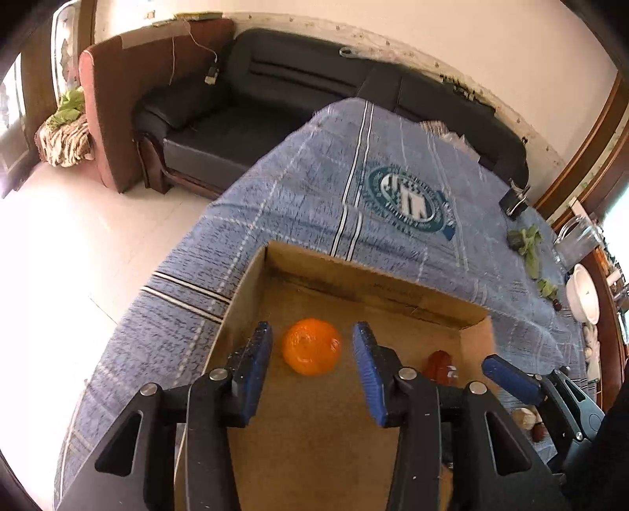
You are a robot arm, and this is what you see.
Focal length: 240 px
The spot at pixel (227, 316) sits 12.2 centimeters from the camera.
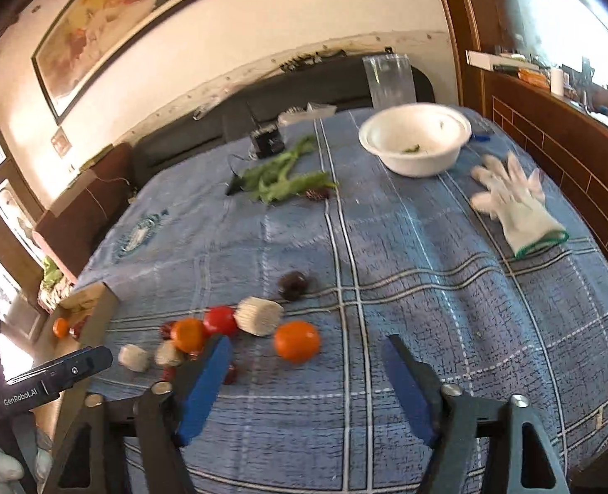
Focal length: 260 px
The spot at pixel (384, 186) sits 28.4 centimeters from the camera.
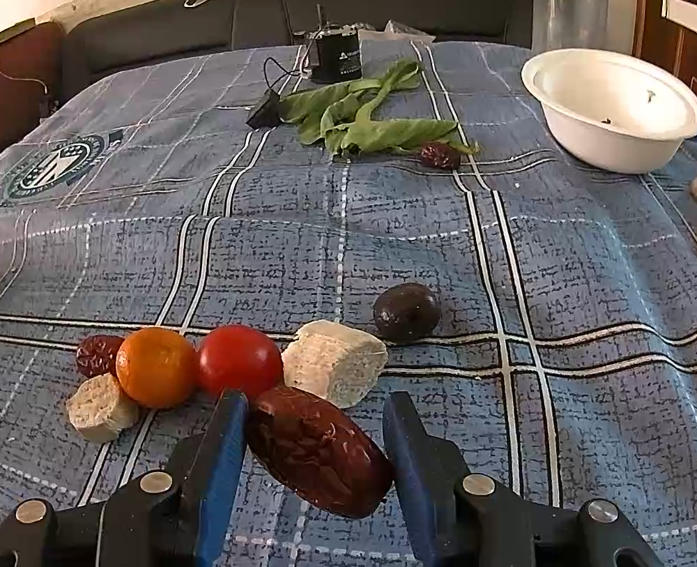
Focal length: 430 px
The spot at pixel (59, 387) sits 16.4 centimeters from the camera.
